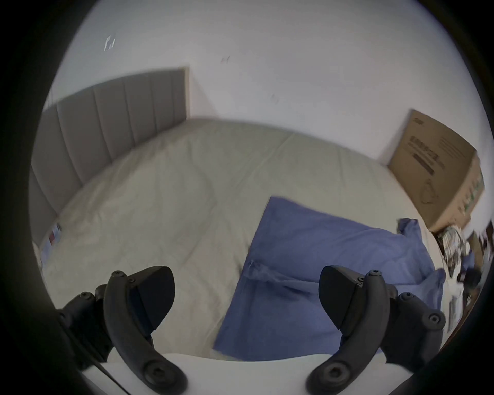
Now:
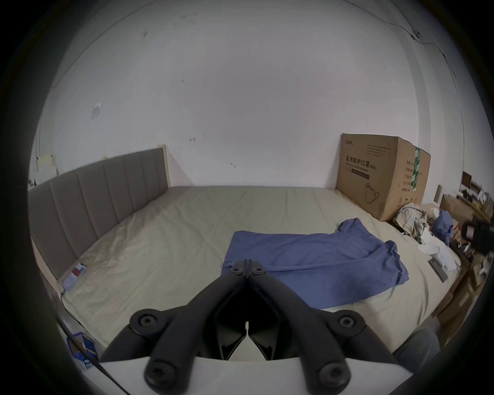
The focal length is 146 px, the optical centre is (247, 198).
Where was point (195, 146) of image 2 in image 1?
[227, 70]
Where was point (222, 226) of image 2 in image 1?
[252, 182]
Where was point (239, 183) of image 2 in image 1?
[279, 124]
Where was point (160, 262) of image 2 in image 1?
[139, 235]
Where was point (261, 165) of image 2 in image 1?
[312, 108]
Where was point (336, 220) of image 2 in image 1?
[397, 215]
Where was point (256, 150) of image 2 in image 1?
[309, 87]
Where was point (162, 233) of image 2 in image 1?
[156, 182]
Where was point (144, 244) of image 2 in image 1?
[127, 197]
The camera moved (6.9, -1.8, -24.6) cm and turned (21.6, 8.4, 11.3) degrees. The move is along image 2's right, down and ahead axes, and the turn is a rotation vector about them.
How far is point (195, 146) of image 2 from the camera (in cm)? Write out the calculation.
Match in image 1: (227, 70)
Lens distortion: too large to triangulate
Estimated depth ≈ 109.4 cm
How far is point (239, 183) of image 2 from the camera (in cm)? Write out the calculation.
Match in image 1: (279, 124)
Lens distortion: too large to triangulate
Estimated depth ≈ 119.7 cm
